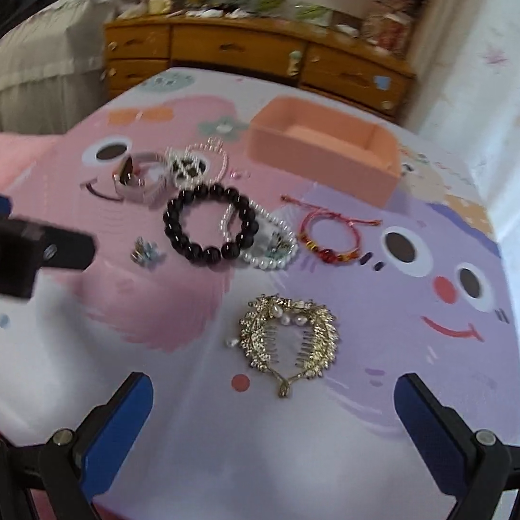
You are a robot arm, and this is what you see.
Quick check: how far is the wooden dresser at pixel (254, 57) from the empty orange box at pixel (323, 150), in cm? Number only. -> 77.5
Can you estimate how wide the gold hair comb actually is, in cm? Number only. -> 7.5
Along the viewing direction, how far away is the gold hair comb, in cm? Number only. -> 21.4
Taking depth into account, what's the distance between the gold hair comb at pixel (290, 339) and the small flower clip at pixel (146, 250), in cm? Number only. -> 13.6
